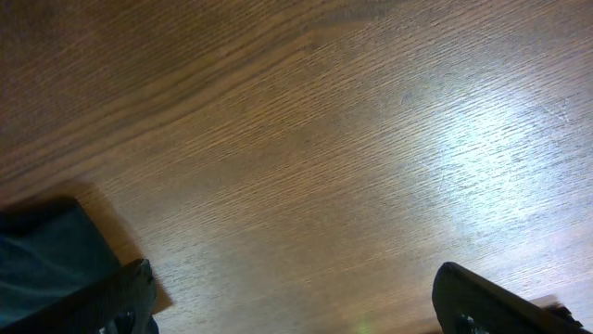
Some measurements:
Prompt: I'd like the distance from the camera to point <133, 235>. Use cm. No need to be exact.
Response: Approximately 25 centimeters.

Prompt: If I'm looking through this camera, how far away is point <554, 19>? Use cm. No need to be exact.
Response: Approximately 18 centimeters.

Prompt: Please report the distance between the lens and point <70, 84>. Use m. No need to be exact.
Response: Approximately 0.20 meters.

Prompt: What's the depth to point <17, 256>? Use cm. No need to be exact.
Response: Approximately 26 centimeters.

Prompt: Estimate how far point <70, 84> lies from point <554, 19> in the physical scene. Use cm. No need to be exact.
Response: Approximately 31 centimeters.

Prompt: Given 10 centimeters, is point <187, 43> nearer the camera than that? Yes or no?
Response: No.

